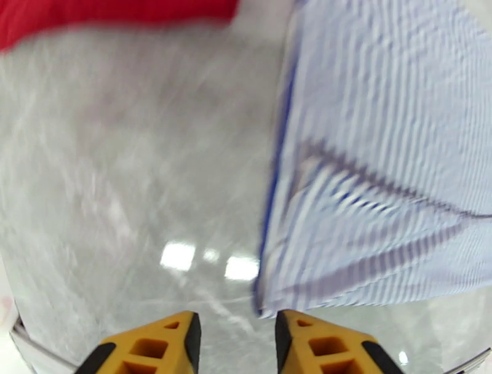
Question: Which gripper-frame move puts the fingers right at the red cloth at (141, 15) in cm? A rough figure will do.
Answer: left by 7 centimeters, up by 13 centimeters, forward by 11 centimeters

Question: How far are the fingers' ends from the striped cloth at (380, 214) in cm? A rough figure will do.
Answer: 14 centimeters

